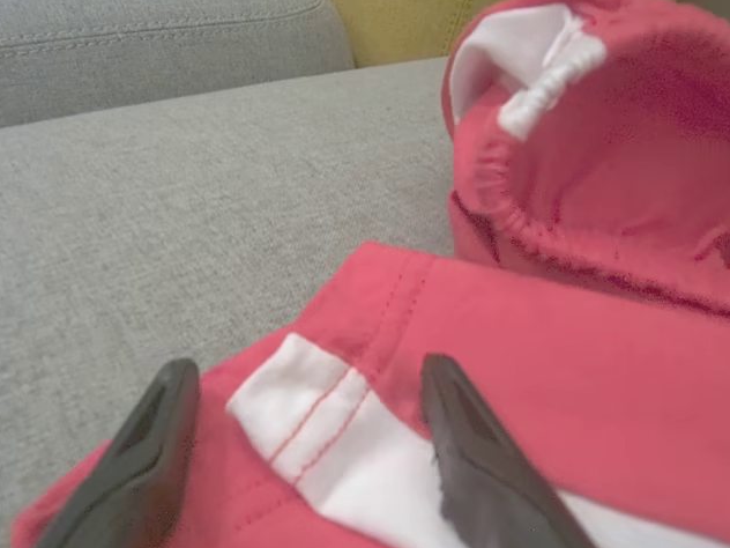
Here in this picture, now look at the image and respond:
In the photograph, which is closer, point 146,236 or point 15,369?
point 15,369

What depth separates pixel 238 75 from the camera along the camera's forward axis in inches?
15.75

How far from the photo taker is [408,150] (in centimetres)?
20.4

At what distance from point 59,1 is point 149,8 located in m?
0.05

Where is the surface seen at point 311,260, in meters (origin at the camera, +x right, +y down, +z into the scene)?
(-0.014, -0.003, 0.148)

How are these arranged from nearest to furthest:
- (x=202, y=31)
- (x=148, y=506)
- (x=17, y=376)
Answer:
(x=148, y=506) → (x=17, y=376) → (x=202, y=31)

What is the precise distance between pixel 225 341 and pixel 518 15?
0.09 meters

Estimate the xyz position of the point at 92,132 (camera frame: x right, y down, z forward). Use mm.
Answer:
(-92, -48, 187)

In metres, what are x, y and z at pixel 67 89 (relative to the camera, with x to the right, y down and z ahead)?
(-0.178, -0.111, 0.330)

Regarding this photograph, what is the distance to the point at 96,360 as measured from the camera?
0.11m

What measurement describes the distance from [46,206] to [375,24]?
1.287ft

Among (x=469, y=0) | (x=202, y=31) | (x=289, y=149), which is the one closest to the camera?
(x=289, y=149)

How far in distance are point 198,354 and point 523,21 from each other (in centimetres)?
9.7

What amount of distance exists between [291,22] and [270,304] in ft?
1.17

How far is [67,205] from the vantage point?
152 mm

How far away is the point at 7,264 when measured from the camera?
0.427 ft

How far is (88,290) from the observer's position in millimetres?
128

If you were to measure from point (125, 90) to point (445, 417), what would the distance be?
1.114 ft

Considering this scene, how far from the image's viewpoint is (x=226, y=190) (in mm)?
168

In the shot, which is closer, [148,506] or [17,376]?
[148,506]

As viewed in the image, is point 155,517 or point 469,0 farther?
point 469,0

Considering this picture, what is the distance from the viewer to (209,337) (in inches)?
4.81

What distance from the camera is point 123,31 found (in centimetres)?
34.6
